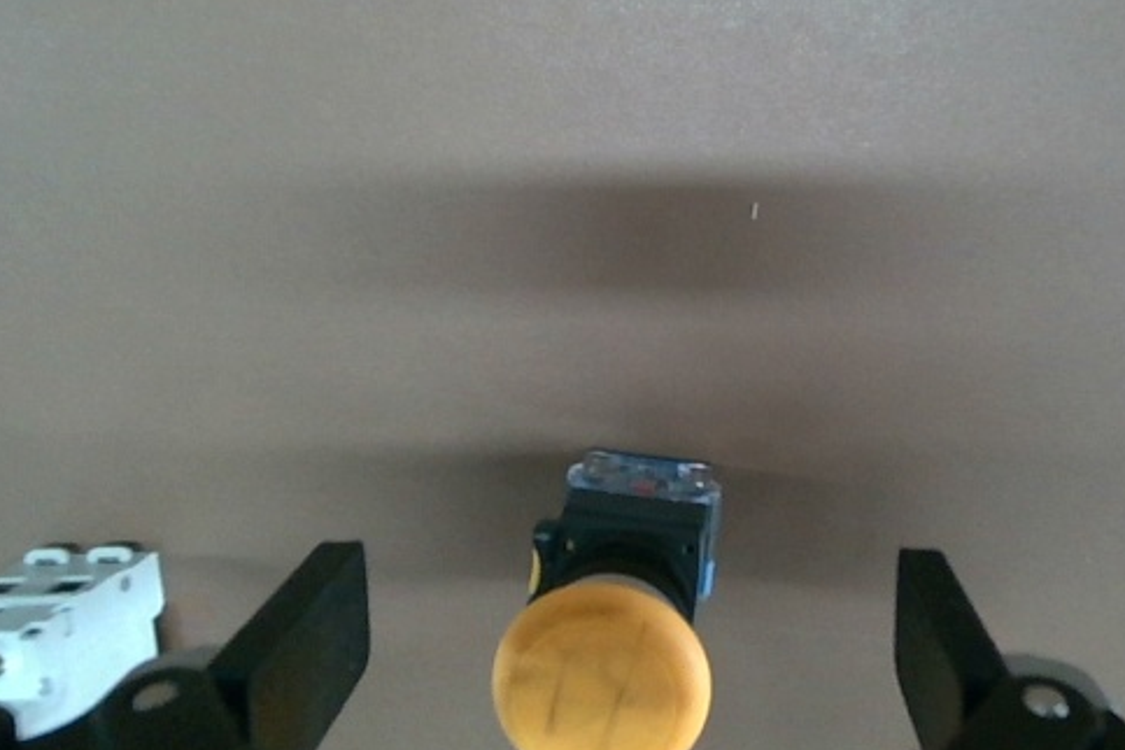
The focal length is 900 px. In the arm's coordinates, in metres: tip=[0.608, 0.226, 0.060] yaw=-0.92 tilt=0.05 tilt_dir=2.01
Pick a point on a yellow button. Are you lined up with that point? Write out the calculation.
Yellow button: pixel (599, 683)
Where the gripper would land: (640, 571)
Gap right in the image ~ -0.008 m
Gap up in the image ~ -0.017 m
Image right, in the arm's axes = (cos(yaw), sin(yaw)) = (cos(-0.92), sin(-0.92)) = (0.606, -0.796)
Image up, in the arm's axes = (-sin(yaw), cos(yaw)) = (0.796, 0.606)
Move = gap right * image right + gap up * image up = -0.008 * (0.606, -0.796) + (-0.017) * (0.796, 0.606) = (-0.018, -0.004) m
Goal = tip + move = (0.608, 0.226) + (-0.018, -0.004) = (0.590, 0.222) m
Distance to move = sqrt((-0.018)**2 + (-0.004)**2) = 0.018 m
Lined up (within 0.02 m)? 0.018 < 0.02, so yes
